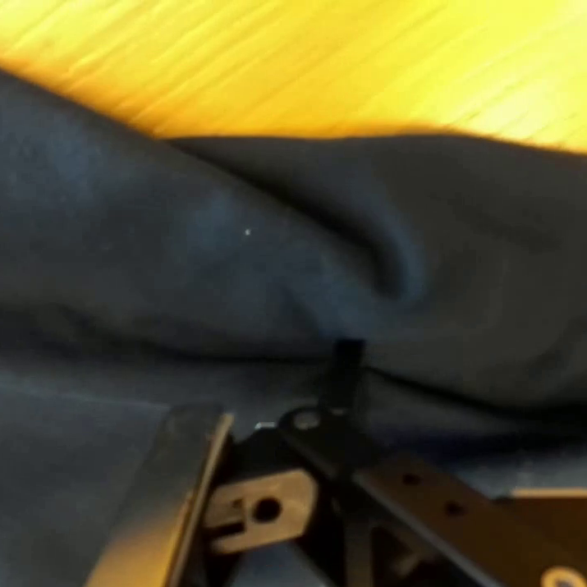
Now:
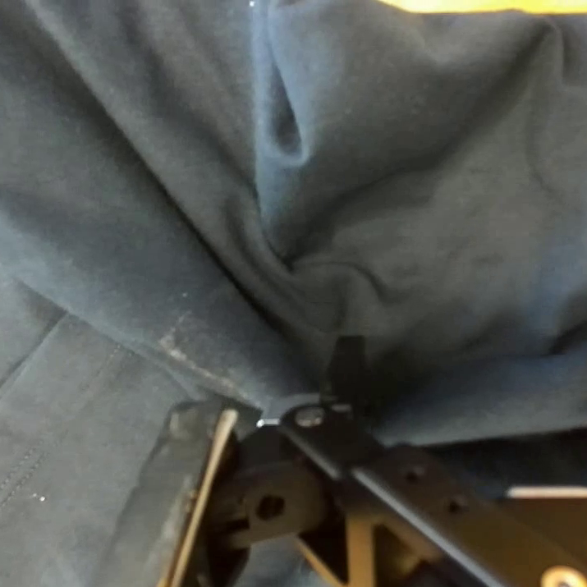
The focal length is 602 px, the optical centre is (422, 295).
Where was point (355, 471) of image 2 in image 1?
on the gripper
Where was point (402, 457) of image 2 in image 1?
on the gripper
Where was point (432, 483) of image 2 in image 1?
on the gripper
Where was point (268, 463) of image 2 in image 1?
on the gripper
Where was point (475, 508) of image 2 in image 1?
on the gripper
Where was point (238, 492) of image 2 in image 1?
on the gripper
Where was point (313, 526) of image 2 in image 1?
on the gripper
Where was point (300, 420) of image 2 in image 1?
on the gripper
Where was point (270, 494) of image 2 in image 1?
on the gripper
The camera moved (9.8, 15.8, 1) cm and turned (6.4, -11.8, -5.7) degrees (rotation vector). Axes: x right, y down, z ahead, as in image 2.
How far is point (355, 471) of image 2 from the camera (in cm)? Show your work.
In image 1: it moves with the camera, so can't triangulate
Depth by eye ≈ 9.3 cm
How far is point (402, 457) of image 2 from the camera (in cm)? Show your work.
In image 1: it moves with the camera, so can't triangulate
Depth by eye ≈ 9.5 cm
